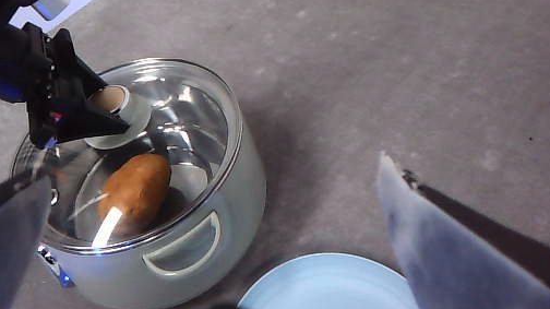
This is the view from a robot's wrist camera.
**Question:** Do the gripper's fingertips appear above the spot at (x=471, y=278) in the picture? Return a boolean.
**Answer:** True.

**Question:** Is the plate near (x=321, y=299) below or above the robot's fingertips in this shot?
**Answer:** In the shot, the plate near (x=321, y=299) is below the robot's fingertips.

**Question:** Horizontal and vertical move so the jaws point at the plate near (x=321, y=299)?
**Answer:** That's 4 in right and 11 in down.

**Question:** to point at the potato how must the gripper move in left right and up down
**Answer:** Shift it 3 in left and 8 in down.

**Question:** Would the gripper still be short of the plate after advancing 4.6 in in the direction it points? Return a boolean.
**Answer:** true

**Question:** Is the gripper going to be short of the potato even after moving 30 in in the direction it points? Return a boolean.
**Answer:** false

